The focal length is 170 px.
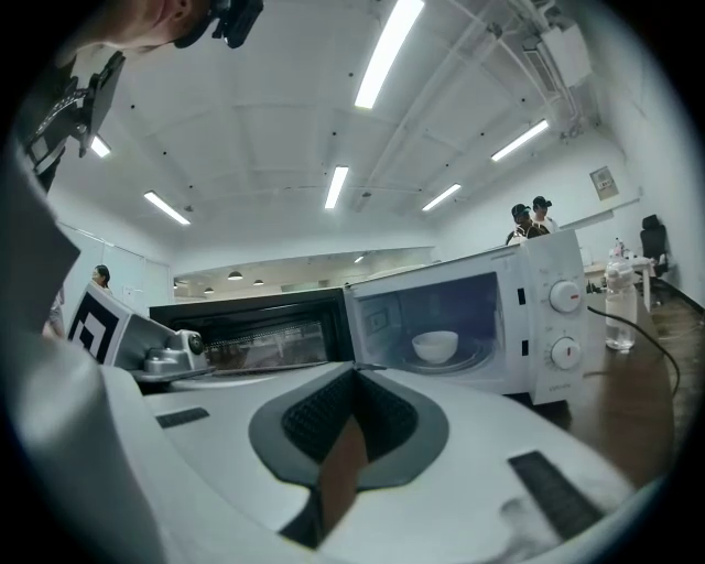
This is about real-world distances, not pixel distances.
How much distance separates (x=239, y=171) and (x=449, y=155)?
4.16m

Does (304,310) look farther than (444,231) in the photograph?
No

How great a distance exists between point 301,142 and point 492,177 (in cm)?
432.6

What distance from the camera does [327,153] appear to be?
260.9 centimetres

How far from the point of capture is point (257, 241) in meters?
3.55

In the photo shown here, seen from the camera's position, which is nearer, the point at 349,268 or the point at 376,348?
the point at 376,348

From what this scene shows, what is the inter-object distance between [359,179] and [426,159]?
4.900 ft

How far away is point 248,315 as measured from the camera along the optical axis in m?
0.23

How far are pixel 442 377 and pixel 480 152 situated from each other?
14.034 ft

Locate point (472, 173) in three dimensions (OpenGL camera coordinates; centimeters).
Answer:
(279.2, 257.3, -305.8)

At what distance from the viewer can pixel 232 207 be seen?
10.825 feet

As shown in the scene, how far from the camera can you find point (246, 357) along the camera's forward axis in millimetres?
223

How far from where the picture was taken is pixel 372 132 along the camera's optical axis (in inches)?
89.37

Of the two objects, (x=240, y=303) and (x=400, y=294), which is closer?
(x=240, y=303)

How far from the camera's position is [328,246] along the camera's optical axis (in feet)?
13.23

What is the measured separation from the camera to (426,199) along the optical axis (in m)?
4.19

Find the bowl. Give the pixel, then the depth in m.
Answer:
(435, 347), 0.288 m

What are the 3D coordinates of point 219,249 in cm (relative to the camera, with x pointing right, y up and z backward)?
(-321.4, 76.9, -330.9)
